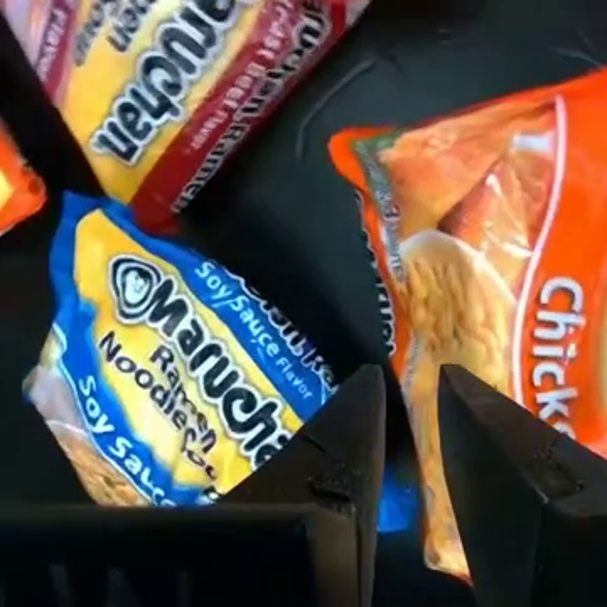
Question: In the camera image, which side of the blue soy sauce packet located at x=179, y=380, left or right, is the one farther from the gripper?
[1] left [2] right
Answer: 1

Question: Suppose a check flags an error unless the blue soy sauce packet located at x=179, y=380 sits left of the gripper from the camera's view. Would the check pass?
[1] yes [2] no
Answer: 1

